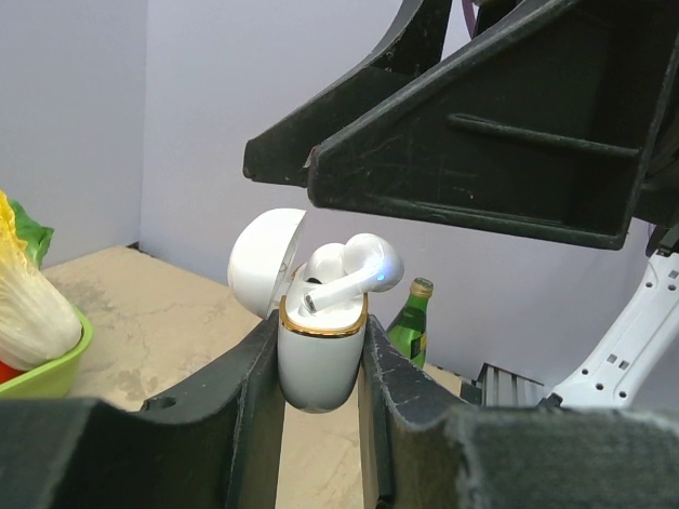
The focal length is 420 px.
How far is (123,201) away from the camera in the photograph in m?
0.828

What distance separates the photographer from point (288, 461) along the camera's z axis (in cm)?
45.9

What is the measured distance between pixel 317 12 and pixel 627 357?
2.007ft

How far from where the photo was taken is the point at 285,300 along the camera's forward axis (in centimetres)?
11.0

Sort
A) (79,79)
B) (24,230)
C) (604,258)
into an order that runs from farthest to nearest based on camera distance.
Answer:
(79,79) > (604,258) > (24,230)

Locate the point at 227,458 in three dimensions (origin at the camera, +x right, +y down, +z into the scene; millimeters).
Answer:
(-17, 31, 64)

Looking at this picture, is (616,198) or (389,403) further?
(616,198)

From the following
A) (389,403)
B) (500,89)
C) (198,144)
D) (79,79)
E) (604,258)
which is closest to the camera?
(389,403)

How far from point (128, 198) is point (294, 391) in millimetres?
846

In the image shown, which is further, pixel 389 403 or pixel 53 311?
pixel 53 311

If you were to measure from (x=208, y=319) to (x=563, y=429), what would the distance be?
688 millimetres

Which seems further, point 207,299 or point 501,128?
point 207,299

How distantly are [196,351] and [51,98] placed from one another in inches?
17.26

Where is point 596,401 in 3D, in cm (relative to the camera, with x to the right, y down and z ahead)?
(23.4, 13.4, 37.6)

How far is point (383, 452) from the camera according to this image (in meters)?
0.062

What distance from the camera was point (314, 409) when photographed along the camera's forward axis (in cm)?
10.9

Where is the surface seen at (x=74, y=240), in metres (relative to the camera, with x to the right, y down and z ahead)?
(-0.472, -0.025, 0.750)

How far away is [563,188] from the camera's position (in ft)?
0.366

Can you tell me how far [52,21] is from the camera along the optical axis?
60.2 centimetres

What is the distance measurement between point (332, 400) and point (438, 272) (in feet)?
1.992

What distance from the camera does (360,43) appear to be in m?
0.631

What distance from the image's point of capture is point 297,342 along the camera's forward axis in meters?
0.101

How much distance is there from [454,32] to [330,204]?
1.957 feet
